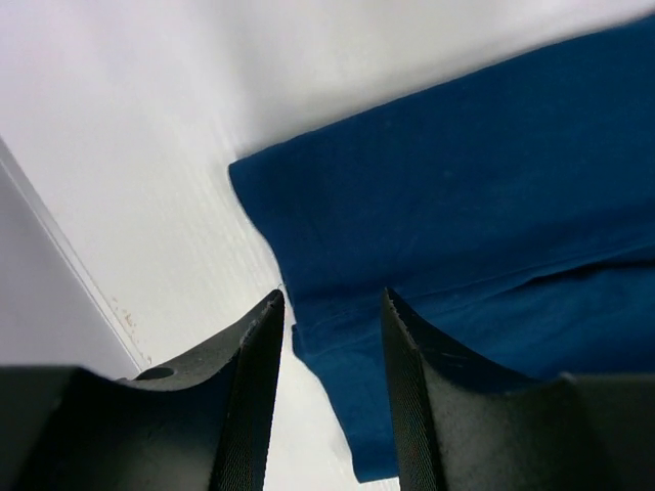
From where the camera stands, is the point at <98, 265> or the point at <469, 251> closer?
1. the point at <469, 251>
2. the point at <98, 265>
1
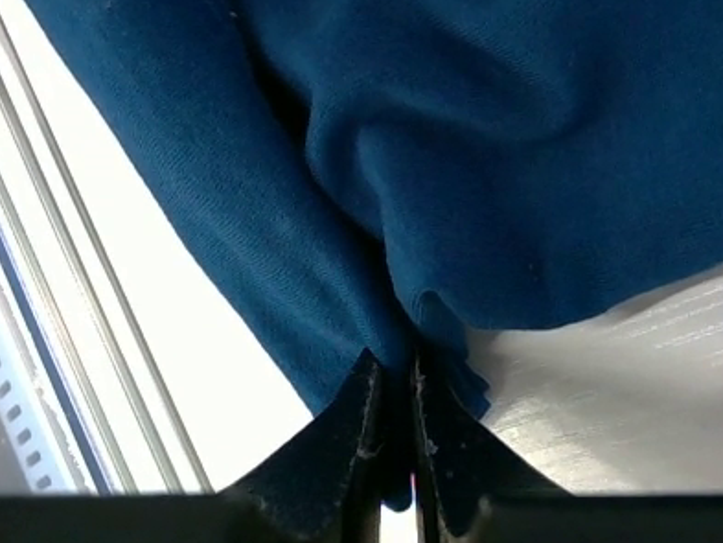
From where the camera stands, is the point at <210, 534> or the point at <298, 492> closer?
1. the point at <210, 534>
2. the point at <298, 492>
1
